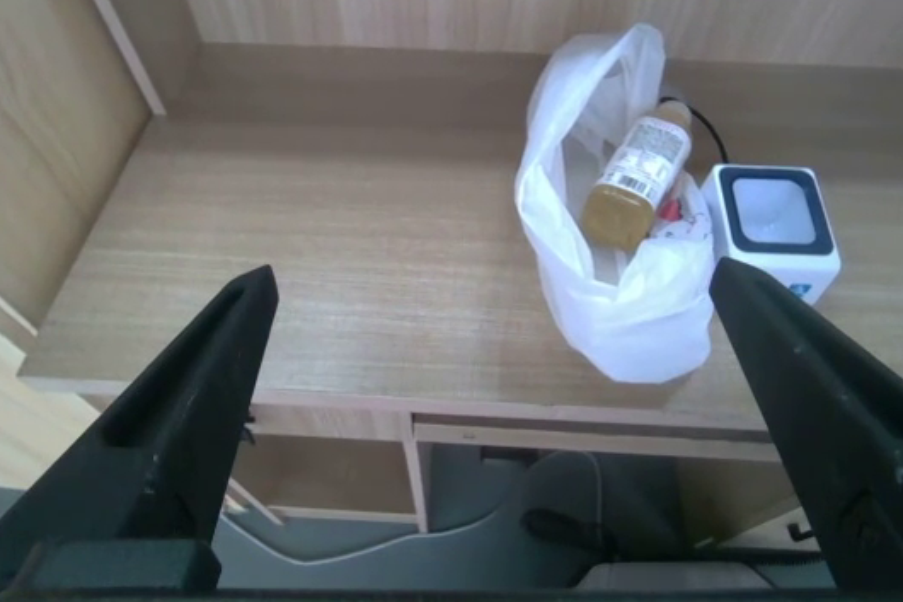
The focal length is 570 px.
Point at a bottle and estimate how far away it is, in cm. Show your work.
Pixel: (646, 164)
Edges: (612, 159), (669, 189)
Apparent size = √((669 - 612)² + (189 - 159)²) = 64 px
True size ≈ 5.0 cm
Distance = focal length · true size / apparent size = 570 · 5.0 / 64 = 44.5 cm
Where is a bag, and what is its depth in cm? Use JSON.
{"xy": [631, 304], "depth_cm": 31.6}
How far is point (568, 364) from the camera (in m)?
0.407
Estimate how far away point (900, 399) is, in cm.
8.6
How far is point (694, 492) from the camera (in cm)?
92.0
